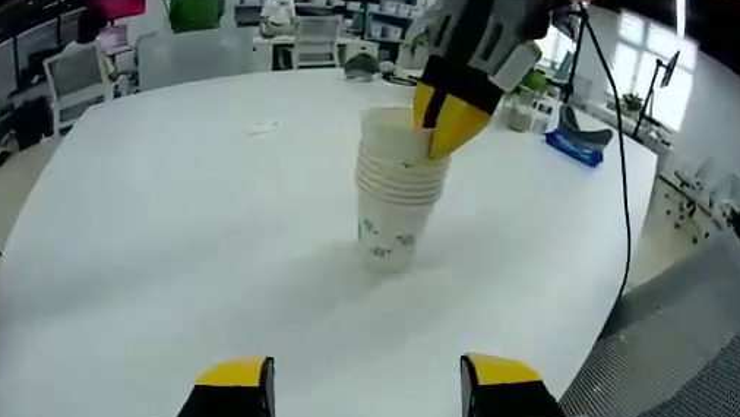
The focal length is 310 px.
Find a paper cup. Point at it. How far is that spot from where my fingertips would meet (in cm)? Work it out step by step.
Where the fingertips would meet: at (359, 334), depth: about 12.4 cm
Paper cup: at (392, 228), depth: about 25.2 cm
Forward = object depth - fingertip depth = 25.2 - 12.4 = 12.8 cm
Right of the fingertips: about 2.5 cm
Down from the fingertips: about -3.9 cm
Total distance = sqrt(forward^2 + right^2 + down^2) = sqrt(12.8^2 + 2.5^2 + (-3.9)^2) = 13.6 cm
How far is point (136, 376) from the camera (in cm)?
15.6
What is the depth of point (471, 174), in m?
0.482
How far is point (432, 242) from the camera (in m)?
0.328
